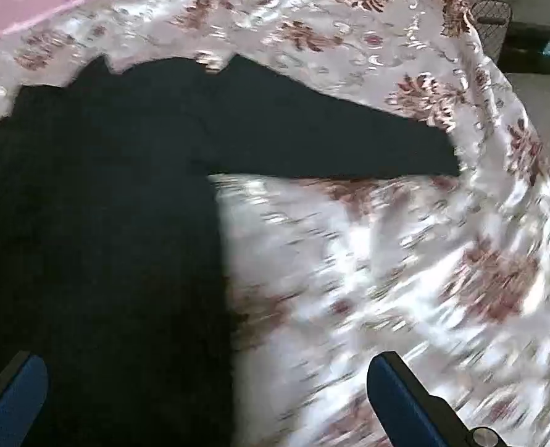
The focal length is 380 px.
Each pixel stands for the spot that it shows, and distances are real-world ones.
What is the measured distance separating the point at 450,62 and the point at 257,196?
48.2 cm

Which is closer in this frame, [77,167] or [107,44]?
[77,167]

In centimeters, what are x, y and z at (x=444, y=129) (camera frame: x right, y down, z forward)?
(29.0, -15.7, 58.3)

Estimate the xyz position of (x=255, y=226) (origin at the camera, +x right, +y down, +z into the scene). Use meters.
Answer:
(-0.025, 0.004, 0.479)

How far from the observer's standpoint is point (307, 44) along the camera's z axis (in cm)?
67.6

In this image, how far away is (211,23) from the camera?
71.7 centimetres

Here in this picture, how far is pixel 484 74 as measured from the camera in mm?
601

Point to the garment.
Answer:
(76, 262)

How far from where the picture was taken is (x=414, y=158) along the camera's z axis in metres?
0.545

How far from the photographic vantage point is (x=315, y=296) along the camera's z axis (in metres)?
0.437

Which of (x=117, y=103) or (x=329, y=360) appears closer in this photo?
(x=329, y=360)

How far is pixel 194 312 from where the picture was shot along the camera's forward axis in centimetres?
41.1

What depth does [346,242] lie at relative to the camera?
466mm

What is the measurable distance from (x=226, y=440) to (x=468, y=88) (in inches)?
26.46

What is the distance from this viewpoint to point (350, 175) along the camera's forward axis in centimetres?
51.5

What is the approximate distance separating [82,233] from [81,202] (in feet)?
0.156

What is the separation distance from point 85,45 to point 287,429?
862 mm

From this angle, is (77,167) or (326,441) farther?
(77,167)
